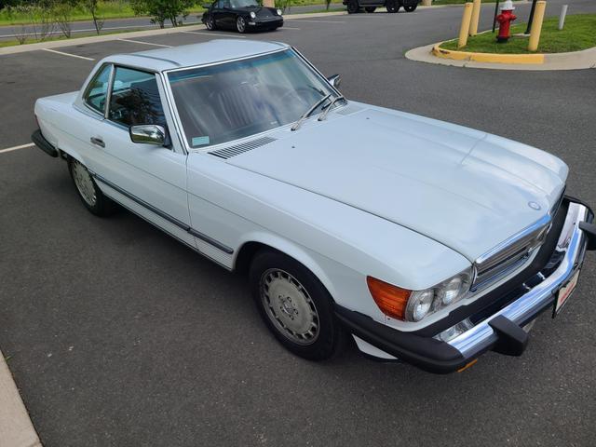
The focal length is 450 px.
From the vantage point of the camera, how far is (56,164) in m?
5.89

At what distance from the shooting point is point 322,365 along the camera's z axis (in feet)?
8.71

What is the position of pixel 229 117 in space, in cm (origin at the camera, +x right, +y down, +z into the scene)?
(-47, -73, 312)

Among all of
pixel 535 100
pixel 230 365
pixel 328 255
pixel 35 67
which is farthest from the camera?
pixel 35 67

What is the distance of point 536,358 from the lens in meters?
2.61

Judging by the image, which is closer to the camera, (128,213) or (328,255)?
(328,255)

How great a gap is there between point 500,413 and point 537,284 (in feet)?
2.26

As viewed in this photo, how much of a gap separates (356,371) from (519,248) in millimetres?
1118

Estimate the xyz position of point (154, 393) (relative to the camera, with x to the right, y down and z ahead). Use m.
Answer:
(-0.81, 0.96, 2.55)

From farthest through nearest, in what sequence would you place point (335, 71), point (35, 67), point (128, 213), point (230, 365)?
point (35, 67), point (335, 71), point (128, 213), point (230, 365)

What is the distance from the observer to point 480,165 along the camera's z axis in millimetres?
2686

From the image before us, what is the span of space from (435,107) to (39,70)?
416 inches

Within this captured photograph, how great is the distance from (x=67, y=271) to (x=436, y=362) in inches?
119

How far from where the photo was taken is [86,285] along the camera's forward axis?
351cm

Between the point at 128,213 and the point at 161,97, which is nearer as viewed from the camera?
the point at 161,97

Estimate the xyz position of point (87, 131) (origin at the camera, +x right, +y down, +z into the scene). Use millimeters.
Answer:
(-1812, -788, 3887)

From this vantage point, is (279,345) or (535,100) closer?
(279,345)

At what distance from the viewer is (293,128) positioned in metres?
3.18

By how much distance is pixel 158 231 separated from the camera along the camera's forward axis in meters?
4.24

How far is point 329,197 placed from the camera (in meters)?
2.39

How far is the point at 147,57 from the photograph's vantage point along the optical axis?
11.6 ft

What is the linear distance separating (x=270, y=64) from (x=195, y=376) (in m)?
2.33

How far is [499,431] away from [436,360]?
614 millimetres
